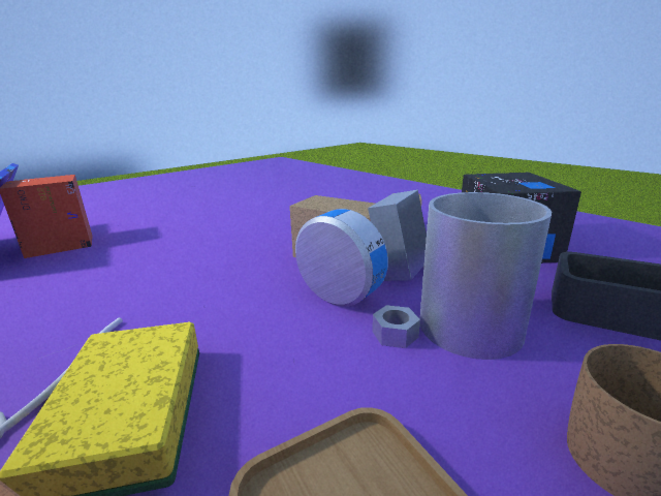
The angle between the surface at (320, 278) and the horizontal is 90 deg.
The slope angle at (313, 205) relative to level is 2 deg.
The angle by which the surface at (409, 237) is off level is 75 deg.
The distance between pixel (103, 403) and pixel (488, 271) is 240 mm.
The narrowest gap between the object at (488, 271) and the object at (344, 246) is 33 mm.
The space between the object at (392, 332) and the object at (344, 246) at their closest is 18 mm.
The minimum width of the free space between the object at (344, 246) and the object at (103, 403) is 111 mm.
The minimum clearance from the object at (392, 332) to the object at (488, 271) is 6 mm.
